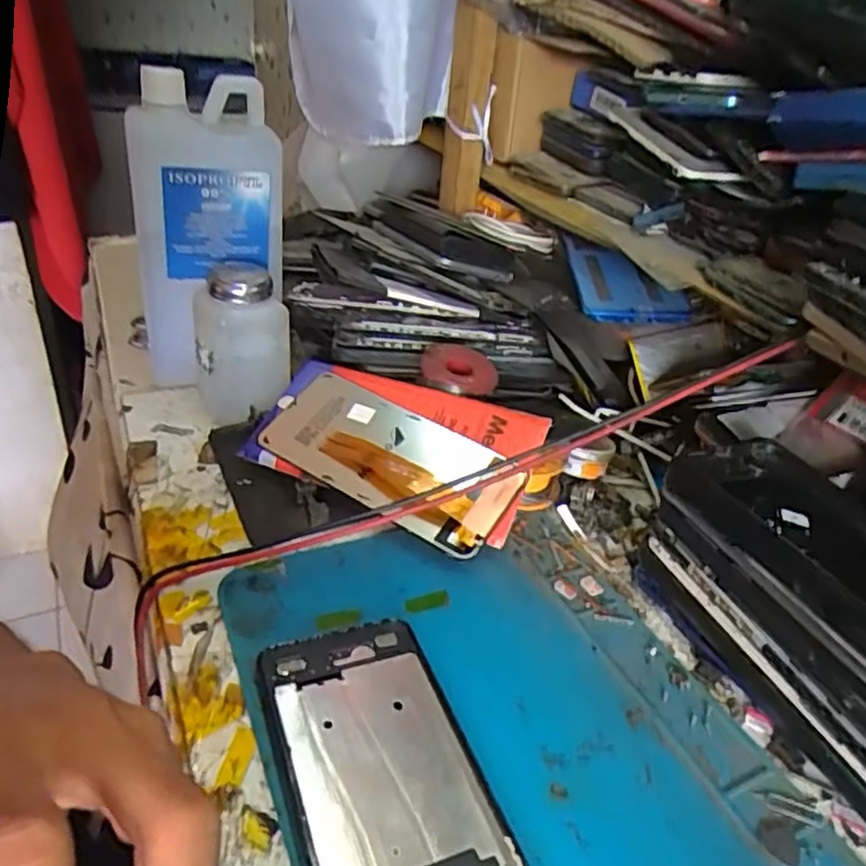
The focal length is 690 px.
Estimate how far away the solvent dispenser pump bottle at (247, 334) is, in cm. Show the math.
Edge pixels: (237, 261), (245, 421)
True size ≈ 11.0 cm
Apparent size = √((245 - 237)² + (421 - 261)²) = 160 px
Depth = focal length · true size / apparent size = 690 · 11.0 / 160 = 47.4 cm
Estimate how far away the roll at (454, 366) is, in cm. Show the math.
Edge pixels: (420, 361), (498, 380)
True size ≈ 5.5 cm
Apparent size = √((498 - 420)² + (380 - 361)²) = 80 px
Depth = focal length · true size / apparent size = 690 · 5.5 / 80 = 47.4 cm
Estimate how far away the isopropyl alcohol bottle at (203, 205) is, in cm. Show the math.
Edge pixels: (158, 66), (193, 385)
True size ≈ 22.6 cm
Apparent size = √((193 - 158)² + (385 - 66)²) = 321 px
Depth = focal length · true size / apparent size = 690 · 22.6 / 321 = 48.6 cm
